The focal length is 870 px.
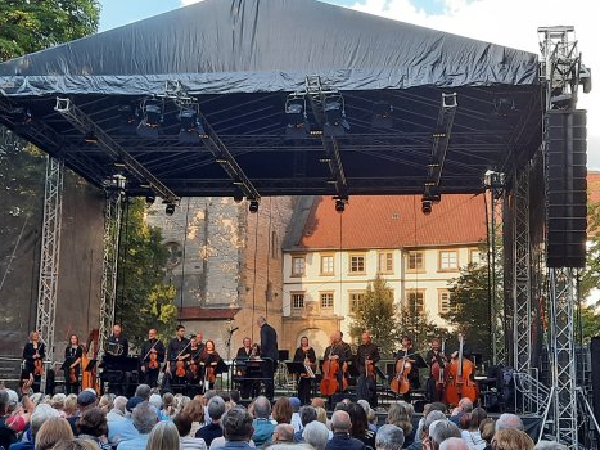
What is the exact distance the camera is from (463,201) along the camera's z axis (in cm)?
3002

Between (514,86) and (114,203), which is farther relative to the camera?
(114,203)

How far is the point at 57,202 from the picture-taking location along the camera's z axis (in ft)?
52.8

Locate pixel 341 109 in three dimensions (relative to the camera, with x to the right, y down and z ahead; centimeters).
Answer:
(61, -171, 1291)

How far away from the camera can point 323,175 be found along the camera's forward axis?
18.0m

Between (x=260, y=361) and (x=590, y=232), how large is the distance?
1615 cm

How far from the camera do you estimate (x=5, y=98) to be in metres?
13.0

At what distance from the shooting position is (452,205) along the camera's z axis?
29.4 m

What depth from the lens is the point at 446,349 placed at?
18483mm

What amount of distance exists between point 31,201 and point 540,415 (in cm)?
944

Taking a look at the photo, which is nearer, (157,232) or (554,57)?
(554,57)

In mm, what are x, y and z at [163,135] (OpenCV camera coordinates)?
(-2300, -1508, 14531)

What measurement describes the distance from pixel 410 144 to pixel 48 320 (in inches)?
294

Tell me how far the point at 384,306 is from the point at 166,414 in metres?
24.9

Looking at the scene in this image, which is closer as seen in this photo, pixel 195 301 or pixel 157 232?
pixel 157 232

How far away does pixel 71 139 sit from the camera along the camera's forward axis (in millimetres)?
15922

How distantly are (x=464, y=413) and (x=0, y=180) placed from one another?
32.3ft

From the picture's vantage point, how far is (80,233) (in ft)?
57.2

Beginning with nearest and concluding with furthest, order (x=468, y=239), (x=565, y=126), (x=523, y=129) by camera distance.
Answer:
(x=565, y=126), (x=523, y=129), (x=468, y=239)

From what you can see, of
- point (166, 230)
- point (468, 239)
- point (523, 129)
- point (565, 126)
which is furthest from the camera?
point (166, 230)

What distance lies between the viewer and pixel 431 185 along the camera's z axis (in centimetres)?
1804

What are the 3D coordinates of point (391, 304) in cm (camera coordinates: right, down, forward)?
(338, 294, 3239)

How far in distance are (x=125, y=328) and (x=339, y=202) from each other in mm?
11605
